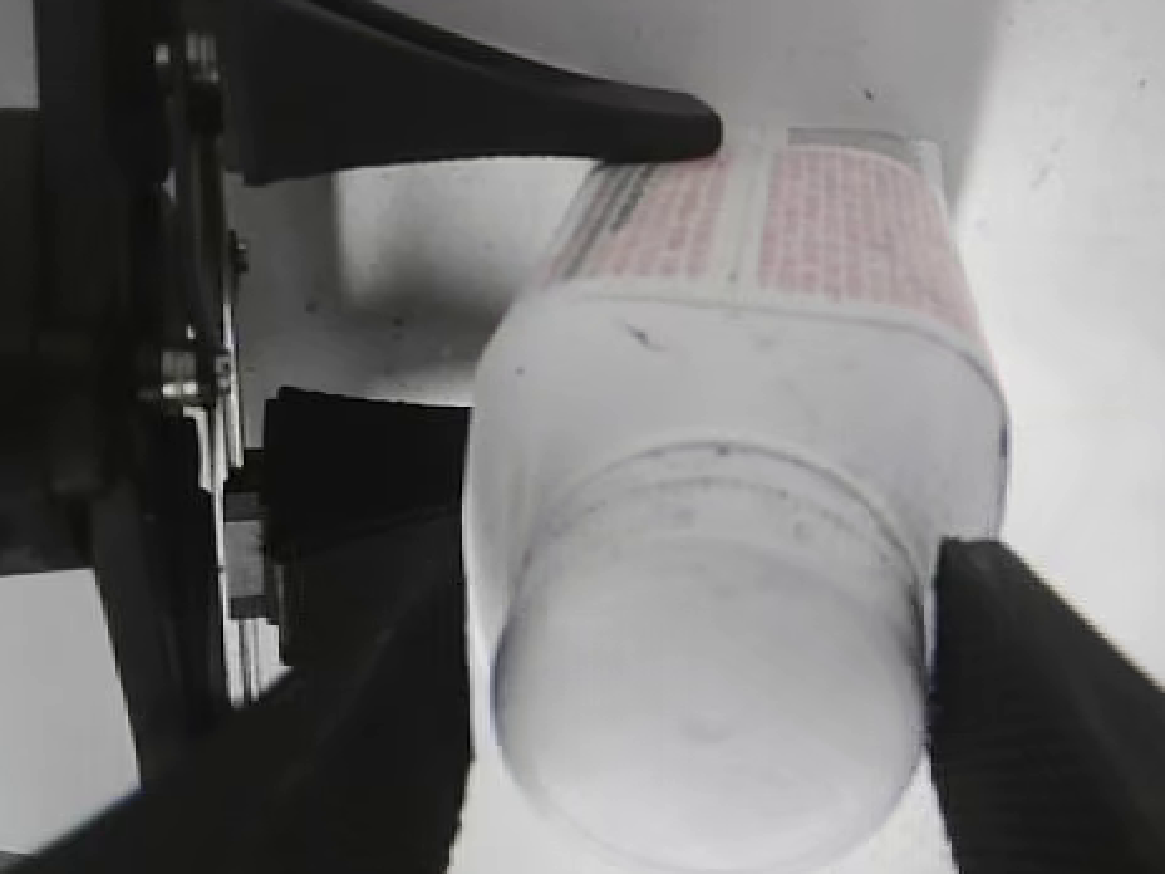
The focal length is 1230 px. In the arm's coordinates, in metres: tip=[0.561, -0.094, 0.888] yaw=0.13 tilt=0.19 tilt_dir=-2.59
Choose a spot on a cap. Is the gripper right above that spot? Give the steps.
Cap: pixel (709, 701)
Spot straight below the gripper: (702, 637)
Gap right in the image ≈ 0.003 m
Gap up in the image ≈ 0.008 m (measured in the arm's xy plane; from this camera angle, the point appears below the landing spot)
Image right, in the arm's axes = (cos(yaw), sin(yaw)) = (cos(0.13), sin(0.13)) = (0.992, 0.130)
Image up, in the arm's axes = (-sin(yaw), cos(yaw)) = (-0.130, 0.992)
Move = gap right × image right + gap up × image up = 0.003 × (0.992, 0.130) + 0.008 × (-0.130, 0.992) = (0.002, 0.008) m
Goal = tip + move = (0.561, -0.094) + (0.002, 0.008) = (0.563, -0.086) m
Distance to move = √(0.002² + 0.008²) = 0.008 m
Lined up (within 0.02 m)? 0.008 < 0.02, so yes
